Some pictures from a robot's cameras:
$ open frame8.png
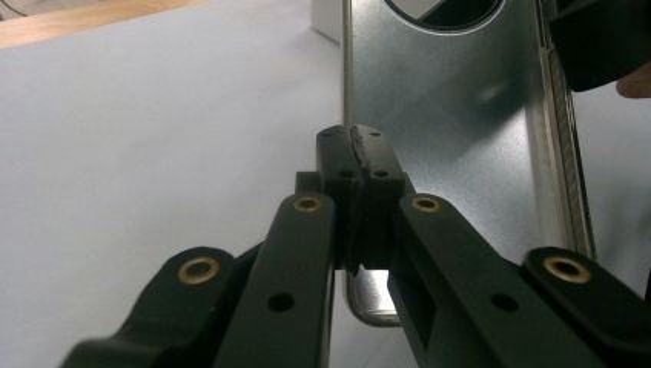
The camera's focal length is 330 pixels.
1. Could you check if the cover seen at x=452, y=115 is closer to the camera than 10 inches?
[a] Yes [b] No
a
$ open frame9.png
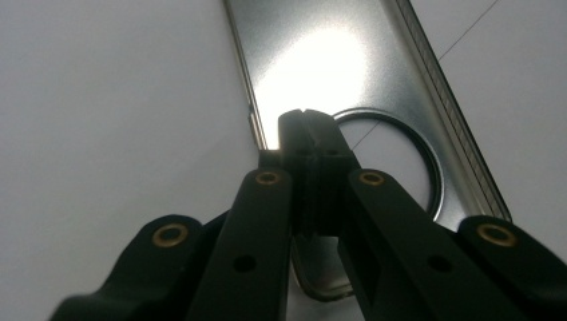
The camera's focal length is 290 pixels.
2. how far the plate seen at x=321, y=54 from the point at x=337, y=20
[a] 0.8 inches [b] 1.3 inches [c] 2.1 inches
a
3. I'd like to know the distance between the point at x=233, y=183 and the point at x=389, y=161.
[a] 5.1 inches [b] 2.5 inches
b
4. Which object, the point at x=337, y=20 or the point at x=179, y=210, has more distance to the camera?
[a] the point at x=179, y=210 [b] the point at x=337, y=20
b
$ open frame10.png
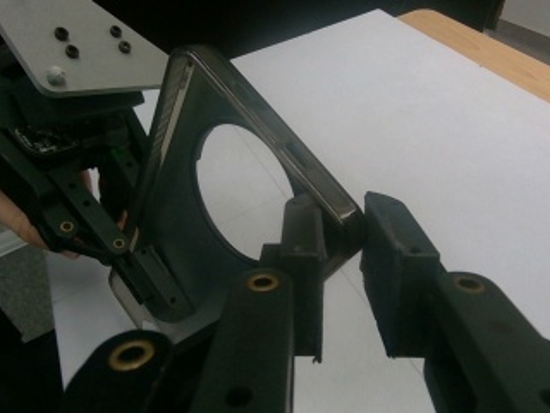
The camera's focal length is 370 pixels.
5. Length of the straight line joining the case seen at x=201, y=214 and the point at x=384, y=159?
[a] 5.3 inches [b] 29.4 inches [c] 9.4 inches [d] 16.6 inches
c
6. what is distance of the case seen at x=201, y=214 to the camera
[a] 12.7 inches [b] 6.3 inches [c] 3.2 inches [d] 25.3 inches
b
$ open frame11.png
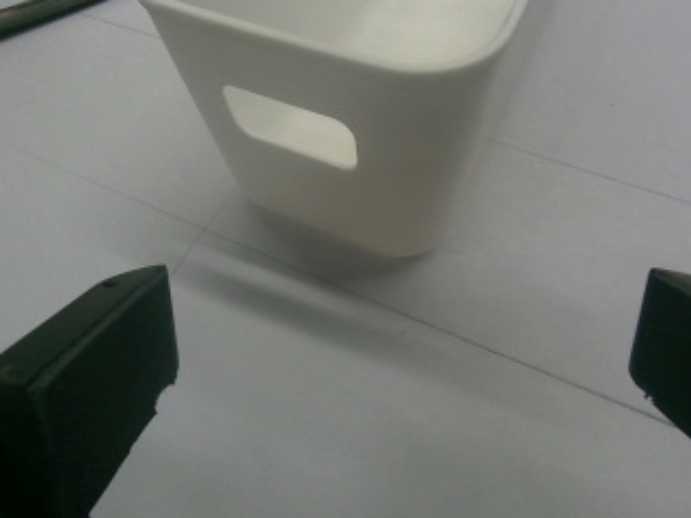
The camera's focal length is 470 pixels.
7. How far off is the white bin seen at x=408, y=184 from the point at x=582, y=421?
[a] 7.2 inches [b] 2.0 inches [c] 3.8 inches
c
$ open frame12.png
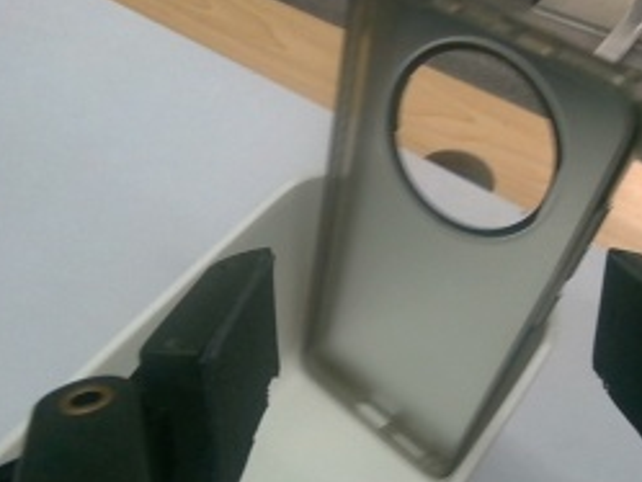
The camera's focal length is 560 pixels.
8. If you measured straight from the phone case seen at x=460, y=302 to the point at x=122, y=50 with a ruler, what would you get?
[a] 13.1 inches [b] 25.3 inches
a
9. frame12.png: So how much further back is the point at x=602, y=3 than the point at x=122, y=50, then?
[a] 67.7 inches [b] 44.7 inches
b
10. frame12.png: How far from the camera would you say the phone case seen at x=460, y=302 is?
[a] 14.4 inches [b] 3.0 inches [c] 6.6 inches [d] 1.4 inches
c
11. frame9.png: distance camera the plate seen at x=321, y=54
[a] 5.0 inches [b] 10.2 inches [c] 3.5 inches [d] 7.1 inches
a
